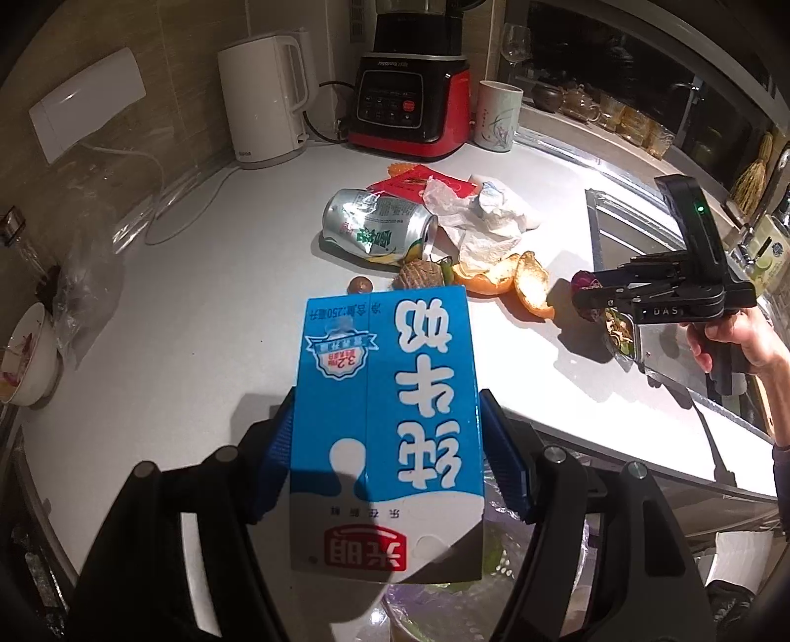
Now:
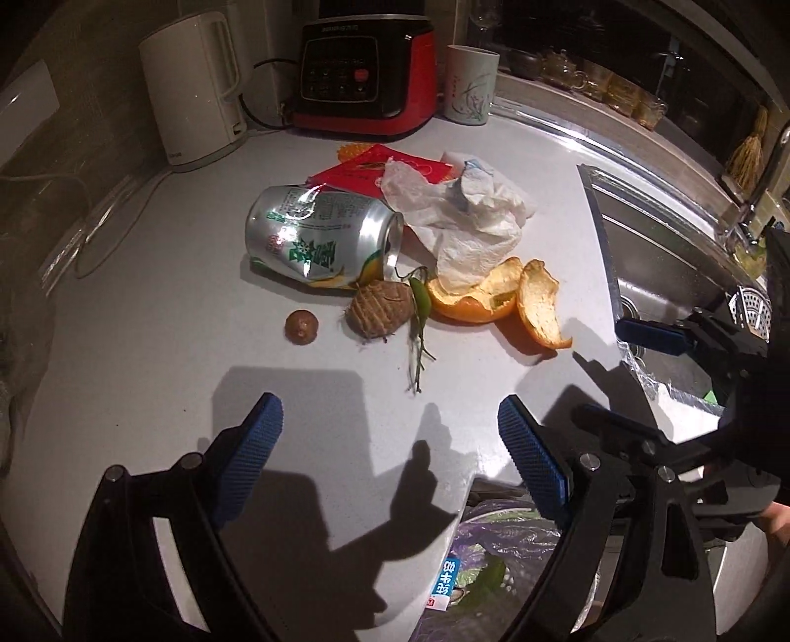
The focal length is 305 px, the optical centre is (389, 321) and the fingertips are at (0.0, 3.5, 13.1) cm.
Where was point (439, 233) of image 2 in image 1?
[462, 232]
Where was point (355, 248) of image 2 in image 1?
[404, 236]
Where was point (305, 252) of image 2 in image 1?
[368, 236]
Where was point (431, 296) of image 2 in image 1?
[454, 274]
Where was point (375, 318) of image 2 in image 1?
[415, 283]
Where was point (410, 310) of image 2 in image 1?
[439, 281]
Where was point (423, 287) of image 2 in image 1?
[449, 268]
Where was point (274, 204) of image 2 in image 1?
[347, 201]
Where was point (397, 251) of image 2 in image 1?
[432, 243]
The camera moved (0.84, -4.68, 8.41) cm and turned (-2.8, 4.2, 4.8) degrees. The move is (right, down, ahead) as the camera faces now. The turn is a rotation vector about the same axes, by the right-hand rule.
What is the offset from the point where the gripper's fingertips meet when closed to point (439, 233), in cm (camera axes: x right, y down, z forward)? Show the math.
Same point in image 1: (462, 232)
Lens distortion: too large to triangulate
Depth ~ 21.6 cm
Right of the camera ~ 3.7 cm
Down from the camera ~ -6.5 cm
From the fingertips = (right, down, depth) - fingertips = (3.7, -6.5, 21.6) - (0.0, 3.5, 13.1) = (3.7, -10.0, 8.5) cm
Would the fingertips close on that exact spot? no
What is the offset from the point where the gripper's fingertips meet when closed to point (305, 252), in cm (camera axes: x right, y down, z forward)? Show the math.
Same point in image 1: (368, 236)
Lens distortion: too large to triangulate
Depth ~ 19.7 cm
Right of the camera ~ -5.7 cm
Down from the camera ~ -4.6 cm
From the fingertips = (right, down, depth) - fingertips = (-5.7, -4.6, 19.7) - (0.0, 3.5, 13.1) = (-5.7, -8.1, 6.6) cm
Would the fingertips close on that exact spot? no
